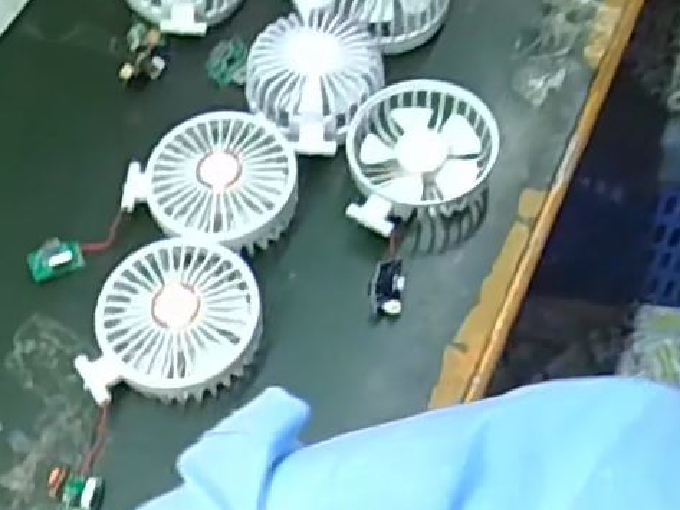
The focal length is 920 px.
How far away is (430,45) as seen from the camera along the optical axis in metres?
0.616

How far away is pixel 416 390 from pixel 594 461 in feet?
0.770

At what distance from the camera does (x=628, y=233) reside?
1.040m

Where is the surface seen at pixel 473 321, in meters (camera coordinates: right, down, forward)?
(0.076, 0.037, 0.521)

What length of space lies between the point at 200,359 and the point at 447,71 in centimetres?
25.7

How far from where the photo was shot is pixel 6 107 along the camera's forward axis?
24.22 inches

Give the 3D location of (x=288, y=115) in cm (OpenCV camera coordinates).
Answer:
(-3.1, -8.5, 55.8)

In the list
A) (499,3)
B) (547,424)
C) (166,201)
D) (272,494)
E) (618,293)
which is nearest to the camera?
(547,424)

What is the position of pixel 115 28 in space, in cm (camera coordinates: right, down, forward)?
(-15.5, -15.7, 63.6)

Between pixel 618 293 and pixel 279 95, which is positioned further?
pixel 618 293

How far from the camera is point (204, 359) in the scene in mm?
484

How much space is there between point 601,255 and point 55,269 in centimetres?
71.6

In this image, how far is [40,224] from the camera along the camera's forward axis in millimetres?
570

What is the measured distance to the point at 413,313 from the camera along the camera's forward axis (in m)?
0.523

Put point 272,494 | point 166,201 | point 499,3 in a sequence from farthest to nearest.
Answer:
1. point 499,3
2. point 166,201
3. point 272,494

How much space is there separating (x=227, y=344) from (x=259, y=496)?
0.557ft

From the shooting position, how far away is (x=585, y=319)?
1.156 metres

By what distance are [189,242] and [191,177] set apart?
4.2 centimetres

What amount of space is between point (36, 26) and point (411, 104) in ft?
0.904

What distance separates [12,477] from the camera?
498 mm

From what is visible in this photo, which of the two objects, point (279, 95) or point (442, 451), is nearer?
point (442, 451)

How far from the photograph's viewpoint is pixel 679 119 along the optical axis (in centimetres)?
87.5

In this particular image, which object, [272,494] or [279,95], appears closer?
[272,494]
